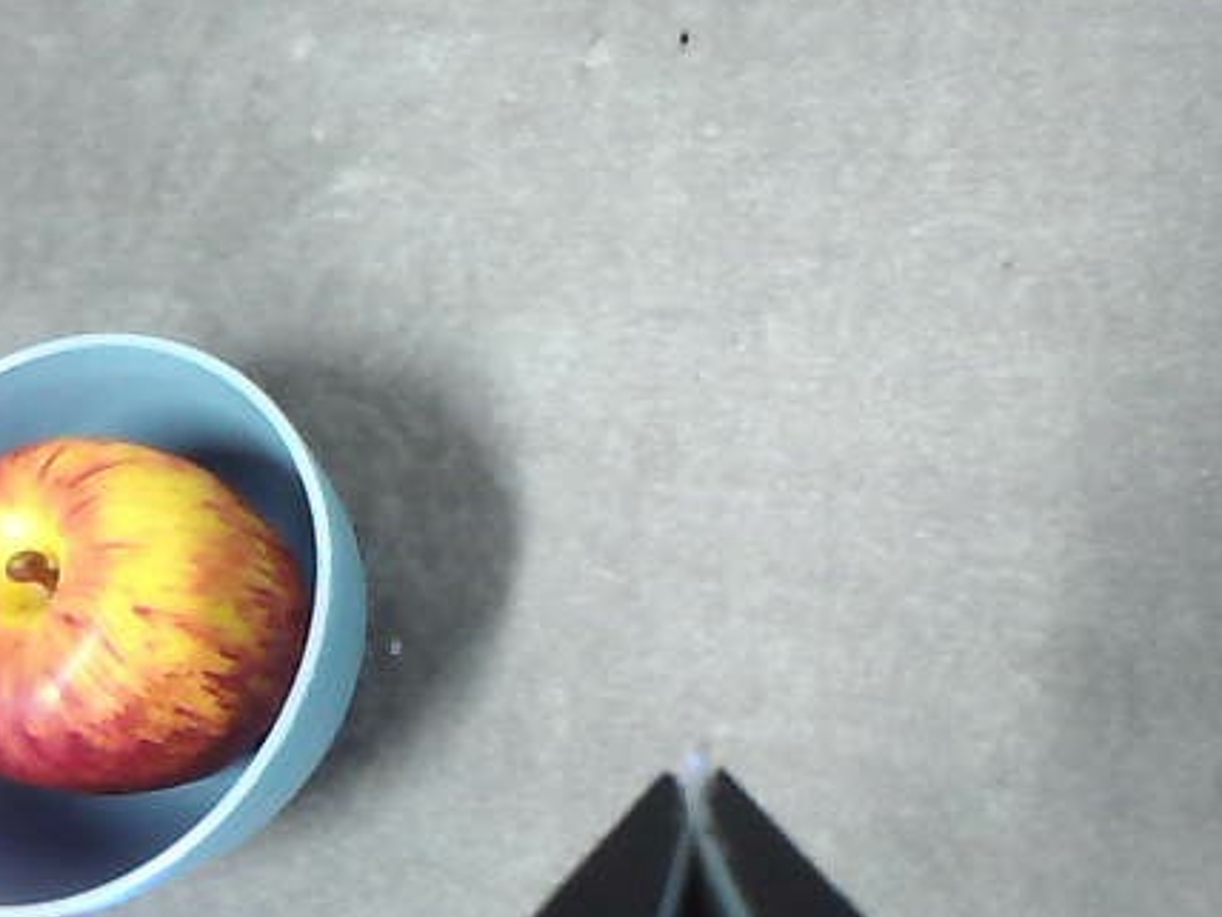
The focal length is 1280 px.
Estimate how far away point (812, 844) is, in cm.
27.1
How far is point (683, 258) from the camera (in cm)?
31.4
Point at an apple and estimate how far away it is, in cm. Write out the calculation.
Position in the image: (101, 615)
Opposite edges: (71, 787), (128, 443)
Size in pixels = √((128 − 71)² + (787 − 443)²) = 349 px
True size ≈ 7.0 cm
Distance from the camera = focal length × true size ÷ size in pixels = 1280 × 7.0 ÷ 349 = 25.7 cm
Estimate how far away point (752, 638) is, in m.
0.285
